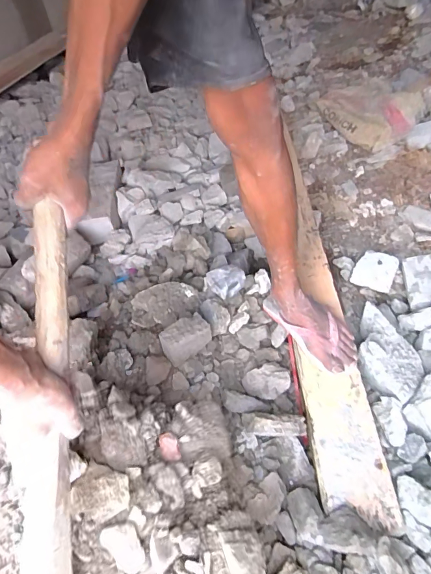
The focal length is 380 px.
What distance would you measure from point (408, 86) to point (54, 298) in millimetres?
1569

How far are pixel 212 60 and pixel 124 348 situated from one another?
1.920ft

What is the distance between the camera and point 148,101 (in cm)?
153.8

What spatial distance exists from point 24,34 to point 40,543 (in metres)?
2.41

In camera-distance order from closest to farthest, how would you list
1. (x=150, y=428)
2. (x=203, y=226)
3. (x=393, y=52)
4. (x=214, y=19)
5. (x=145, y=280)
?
(x=214, y=19)
(x=150, y=428)
(x=145, y=280)
(x=203, y=226)
(x=393, y=52)

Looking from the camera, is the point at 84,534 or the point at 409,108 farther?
the point at 409,108

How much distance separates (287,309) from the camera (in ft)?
2.57

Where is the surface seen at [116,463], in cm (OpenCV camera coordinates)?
(-13.7, 24.4, 52.5)

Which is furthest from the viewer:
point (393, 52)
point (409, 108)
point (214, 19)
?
point (393, 52)

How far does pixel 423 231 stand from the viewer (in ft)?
3.53

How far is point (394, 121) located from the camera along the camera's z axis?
1305mm

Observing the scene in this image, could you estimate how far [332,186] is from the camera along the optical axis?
48.78 inches

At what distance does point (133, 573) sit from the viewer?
0.47 metres

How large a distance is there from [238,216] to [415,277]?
1.645 feet

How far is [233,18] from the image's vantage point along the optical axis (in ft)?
1.34

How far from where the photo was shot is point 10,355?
36.5 cm

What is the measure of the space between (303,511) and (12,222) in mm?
1121

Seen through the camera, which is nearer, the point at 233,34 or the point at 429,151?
the point at 233,34

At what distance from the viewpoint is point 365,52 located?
5.662ft

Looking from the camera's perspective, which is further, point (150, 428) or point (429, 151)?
point (429, 151)

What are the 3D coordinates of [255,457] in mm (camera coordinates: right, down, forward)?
(74, 314, 702)

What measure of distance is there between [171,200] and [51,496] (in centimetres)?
91.8

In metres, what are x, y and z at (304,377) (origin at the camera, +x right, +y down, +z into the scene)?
(0.180, 0.183, 0.770)
